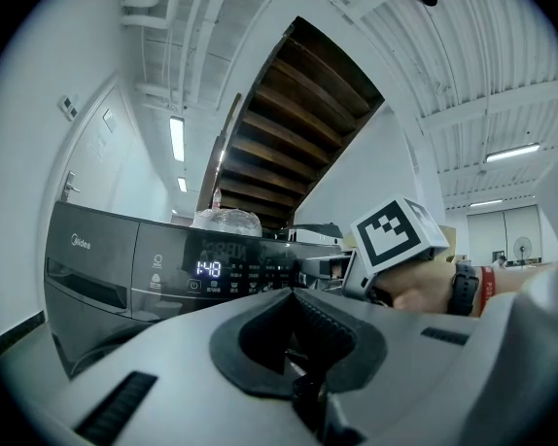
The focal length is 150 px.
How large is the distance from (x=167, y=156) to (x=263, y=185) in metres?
2.500

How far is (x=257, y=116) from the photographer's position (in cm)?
122.3

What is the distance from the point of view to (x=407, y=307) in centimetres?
10.4

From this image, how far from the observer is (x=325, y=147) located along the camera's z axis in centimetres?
162.5

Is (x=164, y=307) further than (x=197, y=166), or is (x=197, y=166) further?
(x=197, y=166)

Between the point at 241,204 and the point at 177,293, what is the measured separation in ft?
6.368

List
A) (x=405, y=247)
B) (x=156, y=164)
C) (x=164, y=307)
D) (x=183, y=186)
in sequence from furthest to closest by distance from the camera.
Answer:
(x=183, y=186) → (x=156, y=164) → (x=164, y=307) → (x=405, y=247)

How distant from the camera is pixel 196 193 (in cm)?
413.8

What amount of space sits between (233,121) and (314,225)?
4.255 feet

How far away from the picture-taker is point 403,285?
0.109 m

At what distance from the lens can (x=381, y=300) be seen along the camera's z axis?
134 millimetres

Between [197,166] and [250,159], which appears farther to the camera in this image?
[197,166]

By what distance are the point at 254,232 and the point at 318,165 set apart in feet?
4.204

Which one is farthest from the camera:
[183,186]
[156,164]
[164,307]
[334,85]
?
[183,186]

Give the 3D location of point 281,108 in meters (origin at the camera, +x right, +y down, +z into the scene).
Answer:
(0.007, -1.066, 1.151)

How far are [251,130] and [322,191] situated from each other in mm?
1168

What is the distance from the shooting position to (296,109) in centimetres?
120.7

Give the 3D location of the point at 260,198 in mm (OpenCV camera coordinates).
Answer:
(-261, -332, 1984)

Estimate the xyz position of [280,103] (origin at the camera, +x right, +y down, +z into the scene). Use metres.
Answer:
(-0.003, -1.096, 1.118)

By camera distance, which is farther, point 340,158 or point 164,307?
point 340,158

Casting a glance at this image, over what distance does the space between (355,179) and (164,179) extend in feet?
13.770

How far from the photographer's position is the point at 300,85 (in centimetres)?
100.5

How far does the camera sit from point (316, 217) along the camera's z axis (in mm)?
1971
